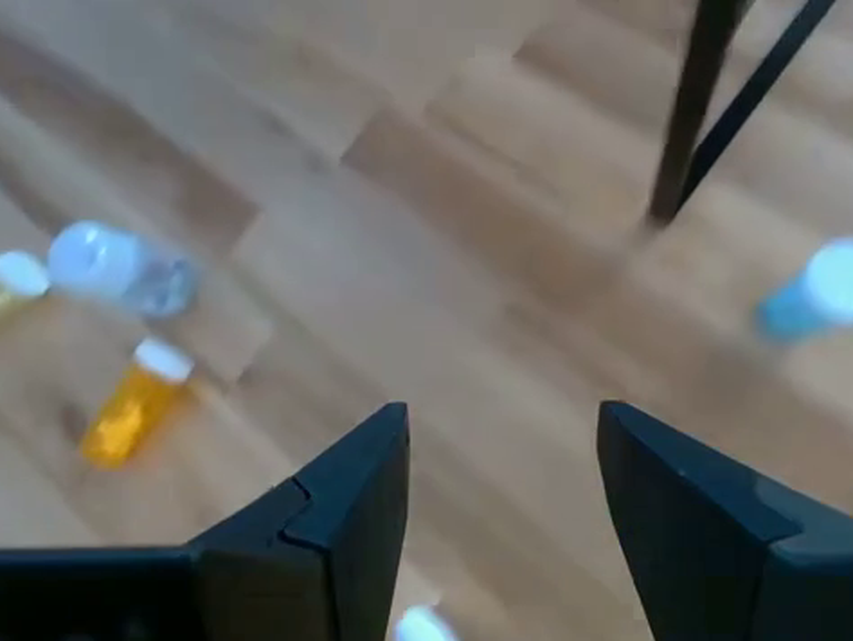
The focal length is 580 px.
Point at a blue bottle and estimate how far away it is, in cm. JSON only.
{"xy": [825, 290], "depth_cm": 18.7}
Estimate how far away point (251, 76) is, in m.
0.325
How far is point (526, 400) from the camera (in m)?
0.263
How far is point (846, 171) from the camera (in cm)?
25.4
